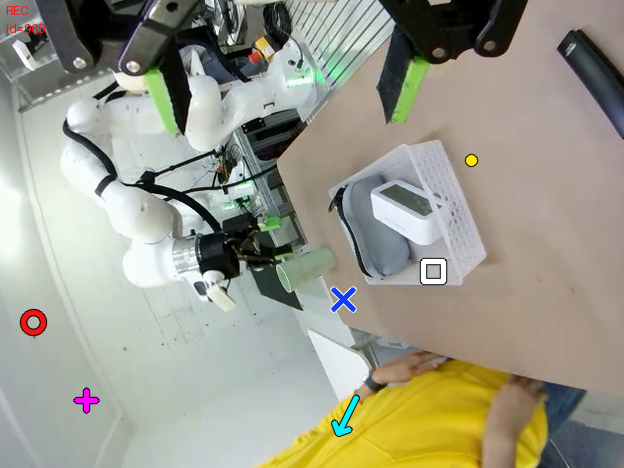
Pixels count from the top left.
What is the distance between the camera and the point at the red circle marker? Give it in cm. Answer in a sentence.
I'd estimate 199.7 centimeters.
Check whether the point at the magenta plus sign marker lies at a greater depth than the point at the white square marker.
Yes.
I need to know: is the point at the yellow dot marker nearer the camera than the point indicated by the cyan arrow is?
Yes.
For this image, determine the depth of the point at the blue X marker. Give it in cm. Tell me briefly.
109.6 centimeters.
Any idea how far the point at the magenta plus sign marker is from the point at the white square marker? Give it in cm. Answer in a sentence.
That's roughly 293.6 centimeters.
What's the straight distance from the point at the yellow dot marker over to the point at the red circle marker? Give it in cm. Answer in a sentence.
I'd say 282.8 centimeters.
